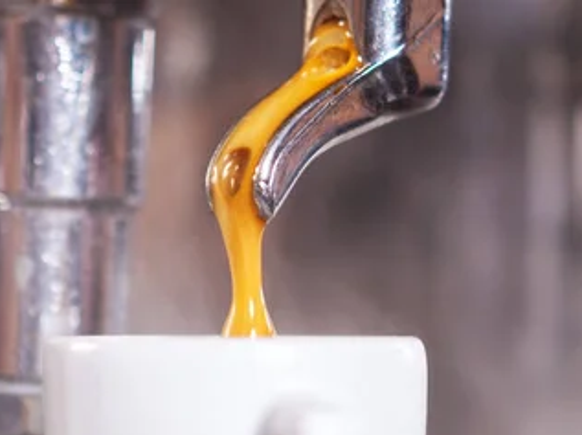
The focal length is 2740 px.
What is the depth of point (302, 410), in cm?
44.2
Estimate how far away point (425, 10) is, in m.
0.490
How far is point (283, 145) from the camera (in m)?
0.476
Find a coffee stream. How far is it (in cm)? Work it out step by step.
Position in the image: (246, 158)
Edges: (224, 334), (324, 22)
Size in the image = sqrt((324 - 224)**2 + (334 - 22)**2) = 328 px
Real size ~ 5.7 cm
Depth = focal length * real size / size in the image = 2740 * 5.7 / 328 = 47.6 cm
